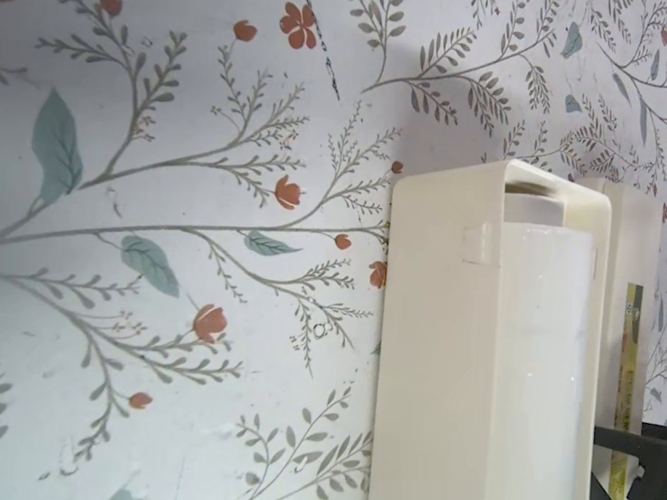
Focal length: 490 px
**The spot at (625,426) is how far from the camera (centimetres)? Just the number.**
29.2

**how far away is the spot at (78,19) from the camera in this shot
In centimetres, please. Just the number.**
15.3

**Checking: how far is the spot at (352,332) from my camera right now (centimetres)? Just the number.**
20.8

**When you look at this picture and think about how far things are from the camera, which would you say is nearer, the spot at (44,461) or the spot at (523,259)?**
spot at (44,461)

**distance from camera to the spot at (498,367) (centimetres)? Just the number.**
17.6

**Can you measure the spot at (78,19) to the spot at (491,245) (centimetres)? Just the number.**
14.4

